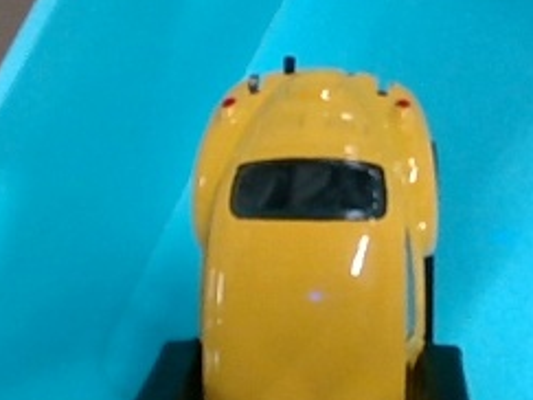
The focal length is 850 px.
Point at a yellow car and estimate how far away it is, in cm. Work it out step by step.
Location: (314, 203)
Endpoints: (203, 333), (426, 336)
Apparent span = √((426 - 203)² + (336 - 333)²) = 223 px
True span ≈ 3.8 cm
Distance from the camera = focal length · true span / apparent span = 850 · 3.8 / 223 = 14.5 cm
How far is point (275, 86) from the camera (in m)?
0.159
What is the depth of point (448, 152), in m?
0.250
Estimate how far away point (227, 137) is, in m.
0.152
